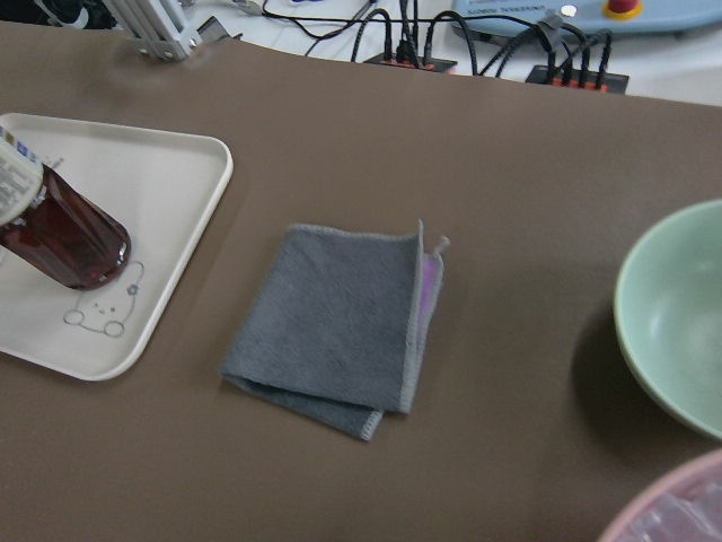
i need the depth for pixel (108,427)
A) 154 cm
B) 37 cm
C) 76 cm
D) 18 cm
B) 37 cm

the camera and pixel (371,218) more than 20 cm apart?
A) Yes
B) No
A) Yes

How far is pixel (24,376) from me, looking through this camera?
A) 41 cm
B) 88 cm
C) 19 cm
A) 41 cm

